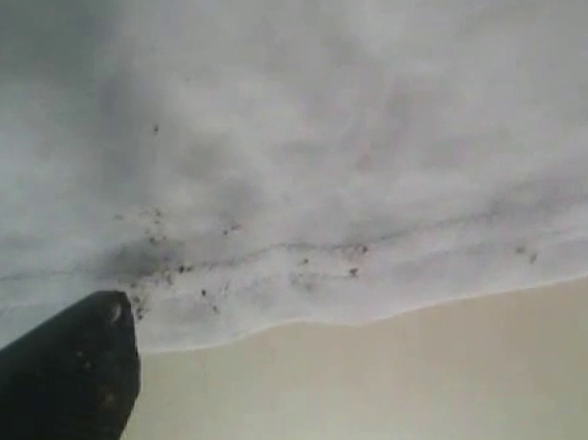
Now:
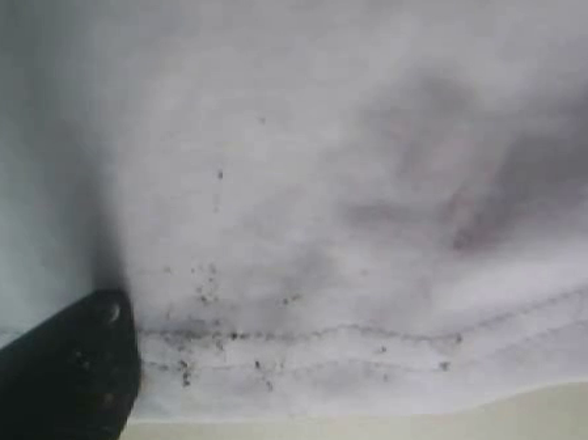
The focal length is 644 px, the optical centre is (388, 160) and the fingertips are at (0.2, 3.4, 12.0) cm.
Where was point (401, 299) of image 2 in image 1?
[317, 217]
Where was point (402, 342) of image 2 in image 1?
[320, 253]
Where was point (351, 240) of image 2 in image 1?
[272, 173]
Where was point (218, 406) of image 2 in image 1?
[168, 335]
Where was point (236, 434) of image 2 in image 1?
[186, 359]
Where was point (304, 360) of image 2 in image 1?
[244, 280]
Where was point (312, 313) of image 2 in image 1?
[248, 239]
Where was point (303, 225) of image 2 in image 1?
[231, 165]
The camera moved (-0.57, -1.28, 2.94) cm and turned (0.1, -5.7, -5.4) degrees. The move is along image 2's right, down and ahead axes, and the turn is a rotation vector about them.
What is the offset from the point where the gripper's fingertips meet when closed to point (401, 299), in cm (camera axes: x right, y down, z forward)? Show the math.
In image 1: (317, 217)
Lens distortion: small
Corrected for the turn = (317, 217) rotated by (-0.1, 5.7, 5.4) degrees = (376, 214)
Shift in y = 214 - 299 = -85 px
Pixels from centre = 214 - 160 = 54 px
Depth = (focal length × move down - pixels from centre × move ahead) / shift = (644 × (-1.28) - 54 × 2.94) / (-85) = (-824.32 - 158.76) / (-85) = -983.08 / (-85) = 11.6 cm
Right of the camera = (x - centre x) × depth / focal length = (401 - 388) × 11.6 / 644 = 0.2 cm
Down from the camera = (y - centre y) × depth / focal length = (299 - 160) × 11.6 / 644 = 2.5 cm
Offset = (right, down, depth) - fingertips = (0.2, 2.5, 11.6) - (0.2, 3.4, 12.0) = (0.0, -0.9, -0.4) cm
Between the fingers? yes
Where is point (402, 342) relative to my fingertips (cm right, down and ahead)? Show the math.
In image 1: (320, 253)
Lens distortion: small
Corrected for the turn = (320, 253) rotated by (-0.1, 5.7, 5.4) degrees = (376, 250)
Shift in y = 250 - 342 = -92 px
Pixels from centre = 250 - 160 = 90 px
Depth = (focal length × move down - pixels from centre × move ahead) / shift = (644 × (-1.28) - 90 × 2.94) / (-92) = (-824.32 - 264.6) / (-92) = -1088.92 / (-92) = 11.8 cm
Right of the camera = (x - centre x) × depth / focal length = (402 - 388) × 11.8 / 644 = 0.3 cm
Down from the camera = (y - centre y) × depth / focal length = (342 - 160) × 11.8 / 644 = 3.3 cm
Offset = (right, down, depth) - fingertips = (0.3, 3.3, 11.8) - (0.2, 3.4, 12.0) = (0.1, -0.1, -0.2) cm
Between the fingers? yes
